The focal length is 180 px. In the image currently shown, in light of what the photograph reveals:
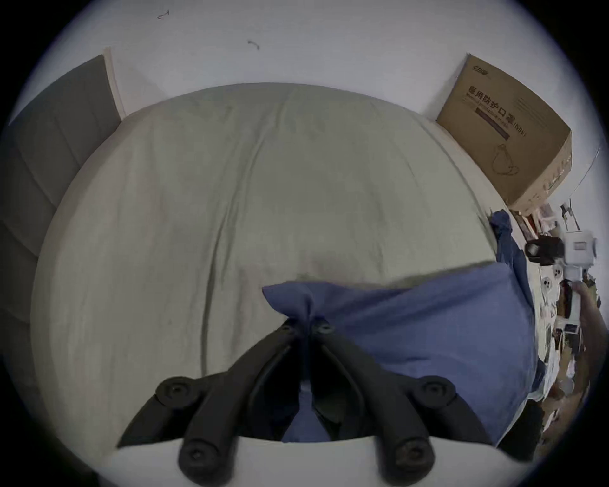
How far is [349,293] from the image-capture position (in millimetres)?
157

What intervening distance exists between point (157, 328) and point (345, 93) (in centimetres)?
80.5

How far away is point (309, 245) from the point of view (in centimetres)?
18.0

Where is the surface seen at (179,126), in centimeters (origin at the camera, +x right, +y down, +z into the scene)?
(-27.8, -26.2, 27.9)

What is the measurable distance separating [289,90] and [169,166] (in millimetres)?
458

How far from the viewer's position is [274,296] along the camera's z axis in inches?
5.73

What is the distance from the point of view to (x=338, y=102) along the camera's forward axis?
420 millimetres

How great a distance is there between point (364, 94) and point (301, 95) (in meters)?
0.352

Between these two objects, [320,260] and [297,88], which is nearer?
[320,260]

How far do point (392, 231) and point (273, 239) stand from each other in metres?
0.141

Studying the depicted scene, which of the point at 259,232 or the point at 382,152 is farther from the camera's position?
the point at 382,152

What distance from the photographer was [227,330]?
0.131 m

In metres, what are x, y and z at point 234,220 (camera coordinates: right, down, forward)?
(-0.075, -0.025, 0.181)

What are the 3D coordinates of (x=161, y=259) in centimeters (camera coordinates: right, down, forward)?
(-14.8, 1.5, 14.9)

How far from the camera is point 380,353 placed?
14.0 centimetres

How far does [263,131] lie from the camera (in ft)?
0.907

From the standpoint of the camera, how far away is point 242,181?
0.211m

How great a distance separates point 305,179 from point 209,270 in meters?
0.158

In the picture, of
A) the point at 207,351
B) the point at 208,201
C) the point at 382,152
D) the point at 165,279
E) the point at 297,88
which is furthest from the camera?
the point at 297,88

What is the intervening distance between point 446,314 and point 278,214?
0.755 feet

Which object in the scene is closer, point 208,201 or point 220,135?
point 208,201

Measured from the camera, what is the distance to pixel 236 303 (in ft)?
0.470

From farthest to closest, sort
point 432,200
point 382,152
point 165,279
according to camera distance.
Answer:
point 382,152, point 432,200, point 165,279
